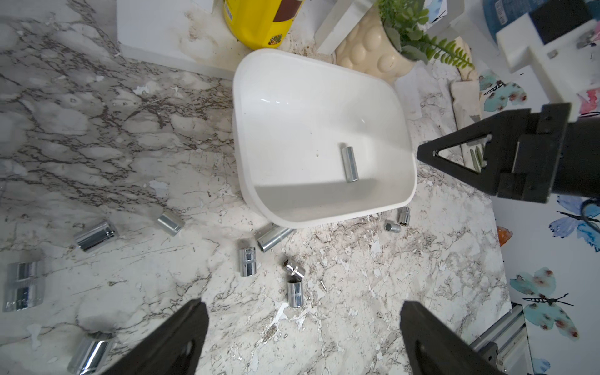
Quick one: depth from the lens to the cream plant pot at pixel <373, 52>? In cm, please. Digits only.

26.9

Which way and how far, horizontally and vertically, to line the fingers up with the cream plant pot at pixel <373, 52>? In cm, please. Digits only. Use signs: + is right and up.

[9.1, 11.5]

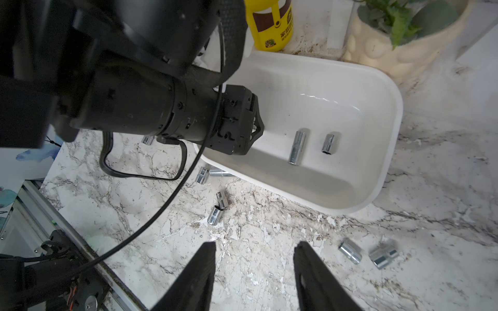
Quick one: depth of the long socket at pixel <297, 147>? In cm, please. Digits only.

25.6

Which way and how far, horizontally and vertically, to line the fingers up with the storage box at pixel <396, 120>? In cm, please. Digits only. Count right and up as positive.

[15.0, 3.6]

